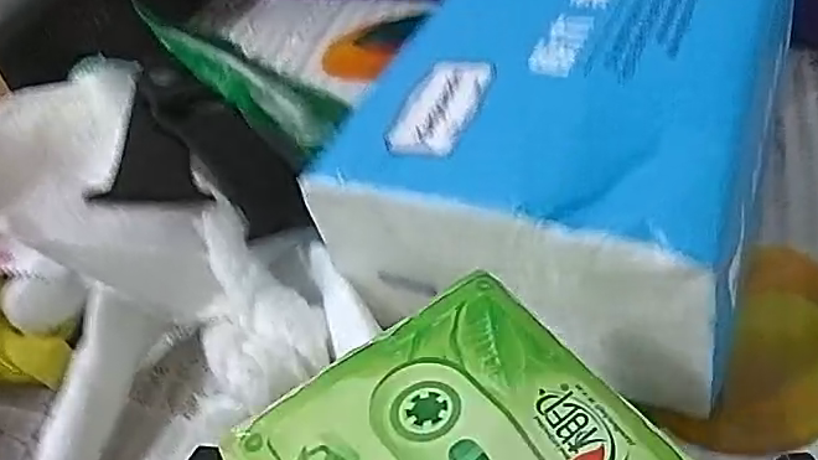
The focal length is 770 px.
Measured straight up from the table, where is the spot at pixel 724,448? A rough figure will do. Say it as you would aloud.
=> Zero inches.
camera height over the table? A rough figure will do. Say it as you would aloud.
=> Six inches.
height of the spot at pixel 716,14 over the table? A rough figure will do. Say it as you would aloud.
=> Two inches.
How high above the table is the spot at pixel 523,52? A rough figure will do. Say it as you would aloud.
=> Two inches.
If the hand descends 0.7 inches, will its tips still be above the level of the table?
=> Yes.
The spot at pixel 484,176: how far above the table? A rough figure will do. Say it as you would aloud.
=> Two inches.
